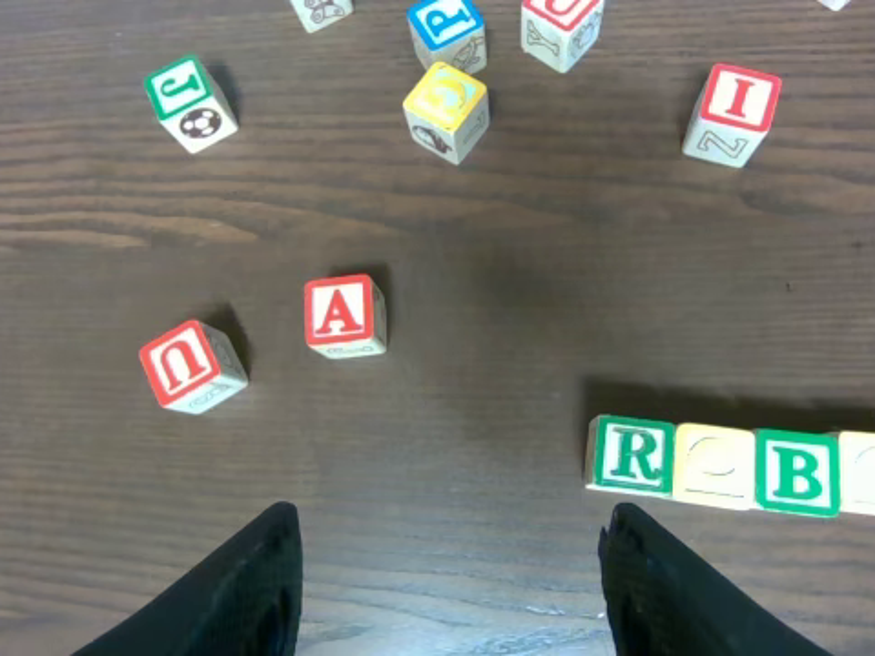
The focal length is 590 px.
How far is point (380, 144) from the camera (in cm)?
31.0
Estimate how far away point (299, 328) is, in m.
0.290
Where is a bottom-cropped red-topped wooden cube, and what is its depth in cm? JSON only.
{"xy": [343, 299], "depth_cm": 25.8}
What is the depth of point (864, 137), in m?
0.283
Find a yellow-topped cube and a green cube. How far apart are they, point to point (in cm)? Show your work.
Yellow-topped cube: at (445, 106), depth ≈ 27.6 cm
Green cube: at (797, 456), depth ≈ 22.5 cm
Difference across the image ≈ 20.3 cm
Depth difference = 27.6 - 22.5 = 5.1 cm
Straight-line distance = √(difference across the image² + depth difference²) = √(20.3² + 5.1²) = 20.9 cm
